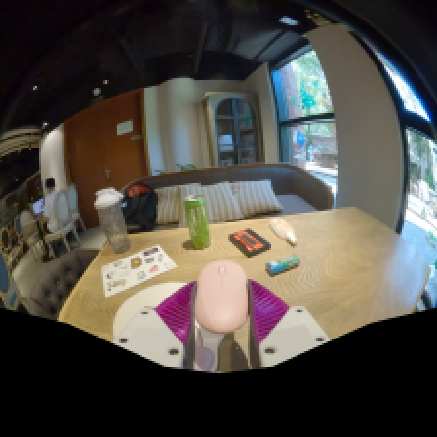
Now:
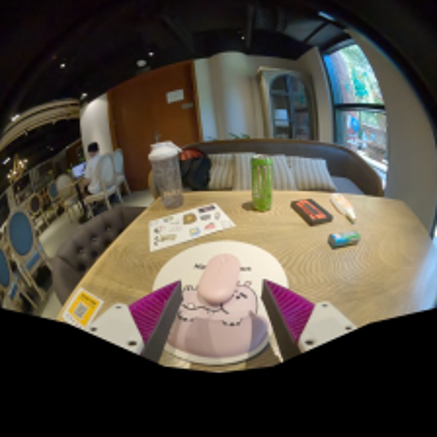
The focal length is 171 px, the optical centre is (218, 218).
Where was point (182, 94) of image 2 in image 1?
[131, 125]
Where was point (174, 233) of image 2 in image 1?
[124, 277]
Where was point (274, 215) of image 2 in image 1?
[212, 251]
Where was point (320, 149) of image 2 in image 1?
[265, 170]
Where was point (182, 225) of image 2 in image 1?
[130, 269]
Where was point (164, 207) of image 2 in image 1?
[114, 252]
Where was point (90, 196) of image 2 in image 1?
[49, 234]
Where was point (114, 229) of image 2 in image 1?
[73, 272]
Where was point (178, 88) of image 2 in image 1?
[127, 119]
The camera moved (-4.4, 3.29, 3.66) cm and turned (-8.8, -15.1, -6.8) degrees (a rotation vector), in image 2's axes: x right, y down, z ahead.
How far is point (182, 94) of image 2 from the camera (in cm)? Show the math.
Same point in image 1: (131, 125)
Lens distortion: too large to triangulate
Depth by eye ≈ 234.5 cm
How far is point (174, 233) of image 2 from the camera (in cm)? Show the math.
Same point in image 1: (124, 277)
Lens distortion: too large to triangulate
Depth by eye ≈ 42.3 cm
